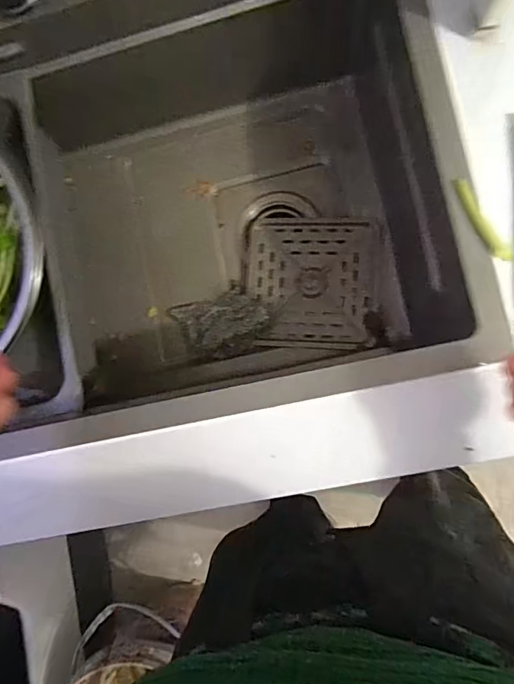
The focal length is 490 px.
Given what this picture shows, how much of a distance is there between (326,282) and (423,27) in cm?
27.5

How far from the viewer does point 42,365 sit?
548 millimetres

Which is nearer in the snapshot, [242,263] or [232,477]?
[232,477]

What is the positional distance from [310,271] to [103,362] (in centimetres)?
28.2

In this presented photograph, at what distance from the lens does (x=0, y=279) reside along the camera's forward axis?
0.466 meters

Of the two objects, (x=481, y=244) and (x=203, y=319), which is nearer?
(x=481, y=244)

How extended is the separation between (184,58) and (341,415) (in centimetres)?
49.8

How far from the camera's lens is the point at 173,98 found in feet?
2.069

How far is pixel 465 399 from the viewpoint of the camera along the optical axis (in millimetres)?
368

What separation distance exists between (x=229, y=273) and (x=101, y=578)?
2.979 ft

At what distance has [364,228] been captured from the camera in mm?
580

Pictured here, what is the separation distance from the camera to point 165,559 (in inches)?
46.60

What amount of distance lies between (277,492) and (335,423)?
0.072m

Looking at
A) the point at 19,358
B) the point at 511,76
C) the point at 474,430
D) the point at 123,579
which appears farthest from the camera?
the point at 123,579

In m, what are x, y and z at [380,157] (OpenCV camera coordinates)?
(0.141, -0.212, 0.558)

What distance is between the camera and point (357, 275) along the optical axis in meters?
0.580

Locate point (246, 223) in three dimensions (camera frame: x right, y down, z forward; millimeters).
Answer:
(-13, -149, 614)

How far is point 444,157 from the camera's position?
0.372 meters

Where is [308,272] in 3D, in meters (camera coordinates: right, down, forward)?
(0.063, -0.085, 0.596)

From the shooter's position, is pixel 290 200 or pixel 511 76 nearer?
pixel 511 76

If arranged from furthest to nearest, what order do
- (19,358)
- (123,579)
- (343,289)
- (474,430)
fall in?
1. (123,579)
2. (343,289)
3. (19,358)
4. (474,430)

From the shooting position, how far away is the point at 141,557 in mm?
1180

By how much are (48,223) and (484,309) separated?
1.267ft
